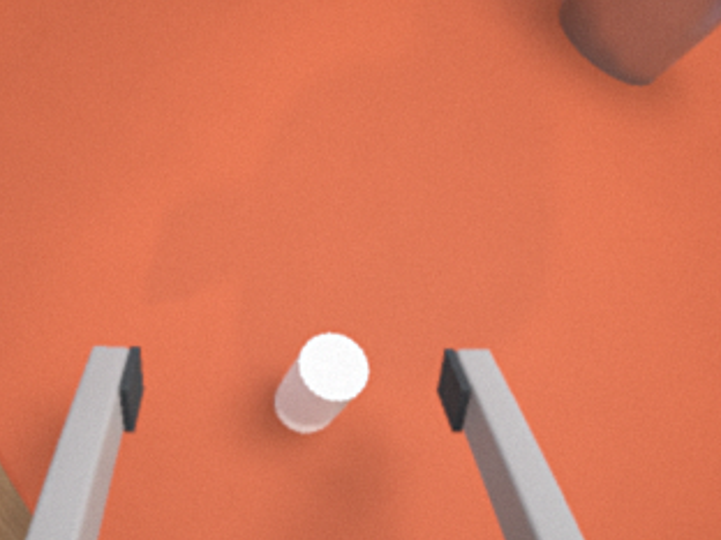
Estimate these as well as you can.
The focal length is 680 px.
**Give the depth of the cap @ (x=320, y=384) relative to the camera.**
Around 156mm.

**camera to the surface at (x=359, y=421) distance pls**
Around 184mm.

**Can you tell if the surface at (x=264, y=275) is more than 470mm away from the camera?**
No.

**How far from the camera would you say the surface at (x=528, y=398) is?**
Around 206mm.

**what is distance of the surface at (x=622, y=453) to the camera**
Around 207mm.

